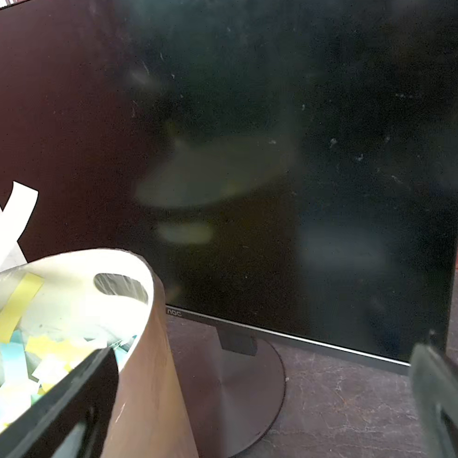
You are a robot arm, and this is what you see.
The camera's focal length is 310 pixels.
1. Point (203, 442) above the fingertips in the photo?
No.
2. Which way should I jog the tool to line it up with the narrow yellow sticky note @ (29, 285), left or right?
Pretty sure it's left.
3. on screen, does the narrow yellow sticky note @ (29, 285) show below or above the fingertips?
In the camera image, the narrow yellow sticky note @ (29, 285) is above the fingertips.
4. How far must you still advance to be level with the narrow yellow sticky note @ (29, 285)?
20.3 centimetres forward.
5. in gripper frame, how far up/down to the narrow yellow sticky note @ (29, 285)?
It's 15.9 centimetres down.
